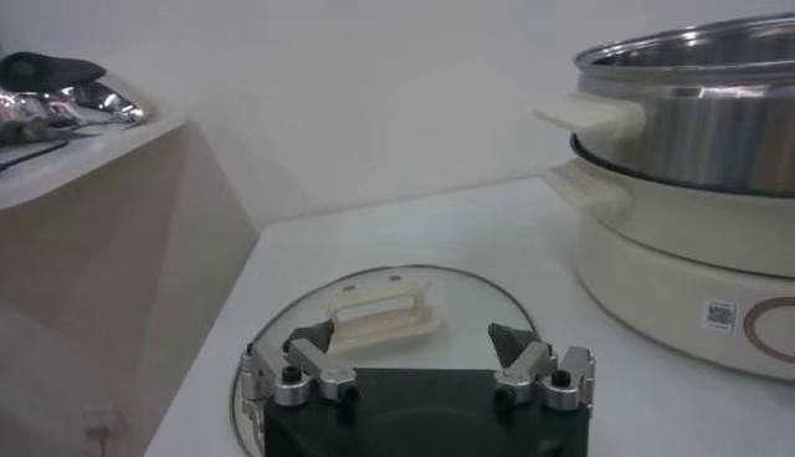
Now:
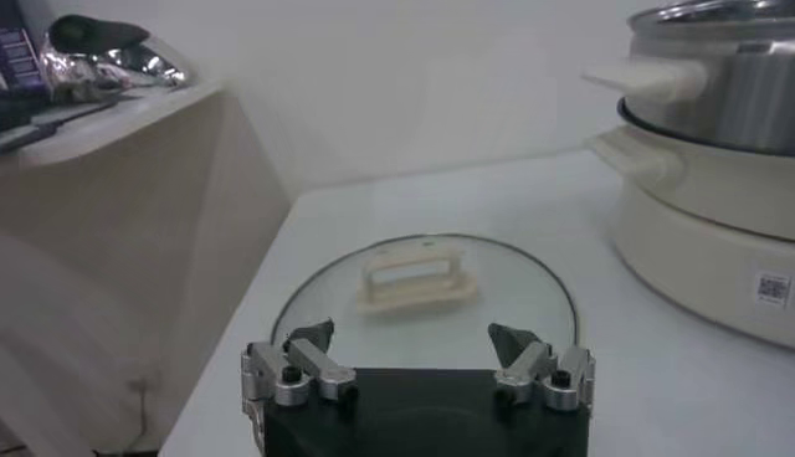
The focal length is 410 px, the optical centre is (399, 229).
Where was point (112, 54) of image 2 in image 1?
[66, 91]
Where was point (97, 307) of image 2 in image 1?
[51, 351]
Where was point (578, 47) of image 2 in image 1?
[535, 78]
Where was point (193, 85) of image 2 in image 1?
[153, 120]
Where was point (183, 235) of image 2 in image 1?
[145, 272]
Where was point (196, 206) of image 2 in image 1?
[159, 242]
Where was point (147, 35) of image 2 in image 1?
[103, 72]
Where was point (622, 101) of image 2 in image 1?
[574, 135]
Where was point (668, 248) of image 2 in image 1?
[625, 277]
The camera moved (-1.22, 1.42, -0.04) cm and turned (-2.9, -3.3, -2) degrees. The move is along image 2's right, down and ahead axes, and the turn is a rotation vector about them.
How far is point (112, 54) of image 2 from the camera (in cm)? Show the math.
In image 1: (66, 91)
Lens distortion: small
With the camera's turn undone = (66, 91) rotated by (2.9, 3.3, 2) degrees = (103, 63)
Parallax in x = 103 - 112 = -9 px, too small to triangulate
Depth by eye ≈ 54.6 cm
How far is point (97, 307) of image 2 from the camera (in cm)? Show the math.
In image 1: (51, 351)
Lens distortion: small
With the camera's turn undone = (51, 351) rotated by (2.9, 3.3, 2) degrees = (90, 313)
Parallax in x = 90 - 97 = -7 px, too small to triangulate
Depth by eye ≈ 85.6 cm
